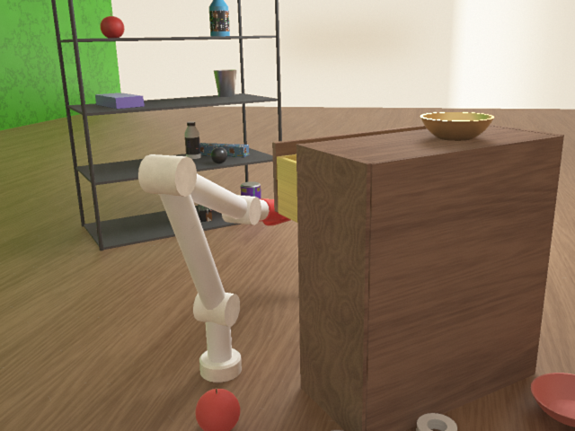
The point at (257, 350) is how far from the camera?
Answer: The depth is 1.18 m.
How far from the camera would you say the bowl located at (456, 127) is?
Answer: I'd estimate 0.89 m.
Work out how far the bowl located at (456, 127) is from the point at (202, 366).
Answer: The distance is about 0.63 m.
